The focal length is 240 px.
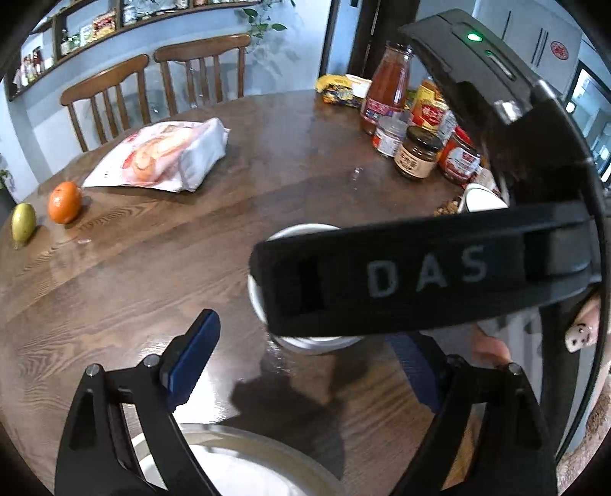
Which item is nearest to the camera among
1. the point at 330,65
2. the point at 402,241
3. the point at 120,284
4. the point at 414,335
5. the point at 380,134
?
the point at 402,241

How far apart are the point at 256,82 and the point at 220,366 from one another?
4.501ft

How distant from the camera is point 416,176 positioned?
0.967 feet

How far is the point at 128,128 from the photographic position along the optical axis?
0.70 meters

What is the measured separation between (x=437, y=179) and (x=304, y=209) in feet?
0.79

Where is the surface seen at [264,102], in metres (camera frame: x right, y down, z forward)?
(-0.090, -0.310, 0.418)

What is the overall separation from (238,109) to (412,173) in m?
0.34

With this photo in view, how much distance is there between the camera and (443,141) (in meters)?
0.32

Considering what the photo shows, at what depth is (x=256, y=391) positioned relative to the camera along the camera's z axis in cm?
14.4

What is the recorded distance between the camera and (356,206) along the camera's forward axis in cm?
26.3

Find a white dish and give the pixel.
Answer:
[237, 465]

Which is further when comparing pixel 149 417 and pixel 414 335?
pixel 414 335

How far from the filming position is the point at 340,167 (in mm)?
302

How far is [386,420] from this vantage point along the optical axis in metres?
0.14

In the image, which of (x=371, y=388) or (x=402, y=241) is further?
(x=371, y=388)

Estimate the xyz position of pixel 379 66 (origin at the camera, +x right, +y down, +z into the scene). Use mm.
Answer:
(119, -300, 285)

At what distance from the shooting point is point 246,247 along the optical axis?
21.3 cm

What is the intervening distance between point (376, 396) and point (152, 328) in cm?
18.9
